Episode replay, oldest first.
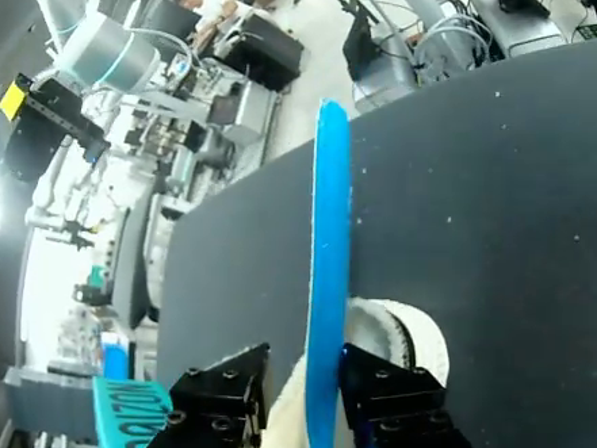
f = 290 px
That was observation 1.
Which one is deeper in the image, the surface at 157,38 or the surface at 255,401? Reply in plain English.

The surface at 157,38 sits farther back.

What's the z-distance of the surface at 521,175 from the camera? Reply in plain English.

Somewhere near 0.131 metres.

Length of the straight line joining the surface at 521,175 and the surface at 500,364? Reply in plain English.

roughly 0.111 metres

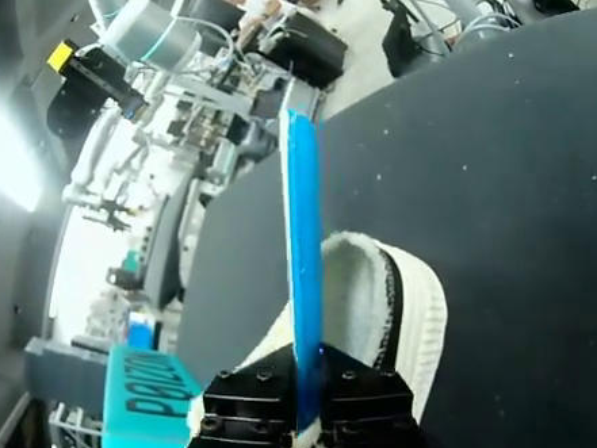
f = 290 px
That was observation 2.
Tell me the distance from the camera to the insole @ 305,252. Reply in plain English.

It's 0.099 metres away.

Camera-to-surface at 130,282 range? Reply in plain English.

Approximately 4.244 metres.

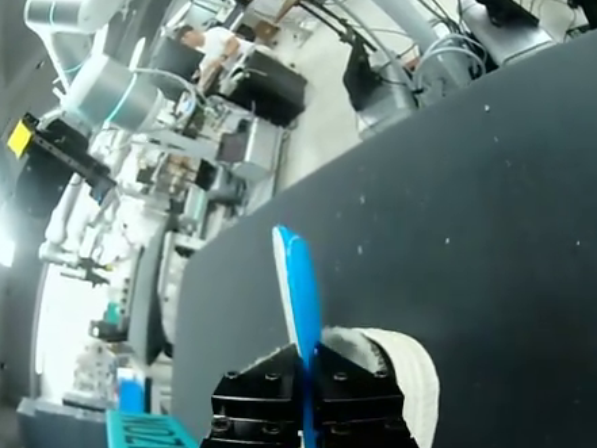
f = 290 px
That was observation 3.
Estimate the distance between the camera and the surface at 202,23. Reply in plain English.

Maybe 4.107 metres.

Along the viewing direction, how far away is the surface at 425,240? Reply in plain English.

Looks like 0.175 metres.

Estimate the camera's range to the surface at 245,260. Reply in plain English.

0.385 metres or so.

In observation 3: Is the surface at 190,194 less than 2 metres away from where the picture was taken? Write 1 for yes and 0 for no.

0

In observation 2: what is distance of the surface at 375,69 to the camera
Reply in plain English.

1.614 metres from the camera.

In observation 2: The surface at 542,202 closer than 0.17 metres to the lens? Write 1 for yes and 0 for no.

1

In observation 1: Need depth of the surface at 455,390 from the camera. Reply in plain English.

Its depth is about 0.126 metres.

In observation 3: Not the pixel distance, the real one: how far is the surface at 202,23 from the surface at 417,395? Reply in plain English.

Estimated: 5.816 metres.

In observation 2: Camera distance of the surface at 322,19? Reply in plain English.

About 2.892 metres.

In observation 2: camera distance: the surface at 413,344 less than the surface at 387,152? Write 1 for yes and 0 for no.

1

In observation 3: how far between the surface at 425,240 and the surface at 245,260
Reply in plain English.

Around 0.264 metres, point to point.

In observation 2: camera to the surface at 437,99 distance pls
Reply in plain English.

Roughly 0.189 metres from the viewpoint.

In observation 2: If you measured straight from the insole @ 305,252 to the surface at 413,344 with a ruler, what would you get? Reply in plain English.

It comes to 0.069 metres.

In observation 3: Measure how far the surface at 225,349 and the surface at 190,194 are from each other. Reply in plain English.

It's about 3.080 metres.

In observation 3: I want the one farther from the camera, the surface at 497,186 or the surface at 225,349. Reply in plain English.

Looks like the surface at 225,349.

